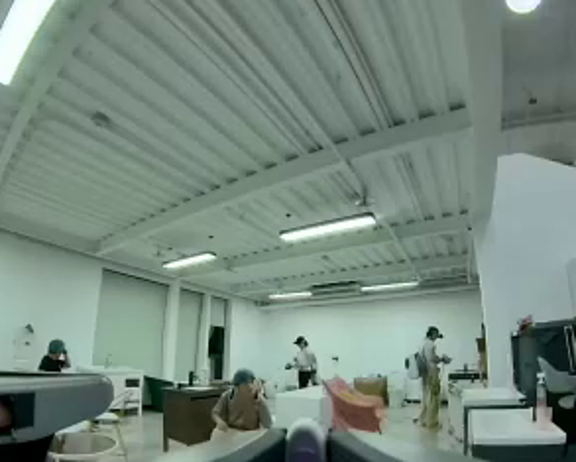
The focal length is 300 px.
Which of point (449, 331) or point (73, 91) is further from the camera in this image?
point (449, 331)

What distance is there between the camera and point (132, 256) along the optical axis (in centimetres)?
510.6

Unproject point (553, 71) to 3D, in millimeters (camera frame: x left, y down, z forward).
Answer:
(-4987, -3346, 4336)

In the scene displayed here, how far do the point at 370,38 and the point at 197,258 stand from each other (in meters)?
3.624

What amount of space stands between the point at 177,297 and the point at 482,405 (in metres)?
4.803

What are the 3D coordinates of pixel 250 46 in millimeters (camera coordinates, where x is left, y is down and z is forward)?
(229, -1110, 1692)

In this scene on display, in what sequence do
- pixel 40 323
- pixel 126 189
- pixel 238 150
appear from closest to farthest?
1. pixel 238 150
2. pixel 126 189
3. pixel 40 323

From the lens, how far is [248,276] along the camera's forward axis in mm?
5384

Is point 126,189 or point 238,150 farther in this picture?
point 126,189

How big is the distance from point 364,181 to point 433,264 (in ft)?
8.859

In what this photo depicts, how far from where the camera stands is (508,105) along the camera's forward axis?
5383 mm

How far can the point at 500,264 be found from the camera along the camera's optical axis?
284.5 cm

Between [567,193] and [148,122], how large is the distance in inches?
196.55

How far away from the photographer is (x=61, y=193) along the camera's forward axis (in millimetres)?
3224

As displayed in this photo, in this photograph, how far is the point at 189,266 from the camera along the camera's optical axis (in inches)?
203.74

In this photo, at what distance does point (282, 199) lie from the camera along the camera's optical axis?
347.5 centimetres

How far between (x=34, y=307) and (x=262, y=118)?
14.563ft

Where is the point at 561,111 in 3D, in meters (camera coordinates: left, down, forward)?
(-5.989, -2.989, 5.102)

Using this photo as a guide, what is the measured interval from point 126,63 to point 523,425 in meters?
3.128

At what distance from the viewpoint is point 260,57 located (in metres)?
1.791

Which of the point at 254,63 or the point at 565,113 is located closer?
the point at 254,63

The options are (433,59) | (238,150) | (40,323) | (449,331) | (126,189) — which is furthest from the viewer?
(449,331)

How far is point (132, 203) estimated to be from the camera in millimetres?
3538
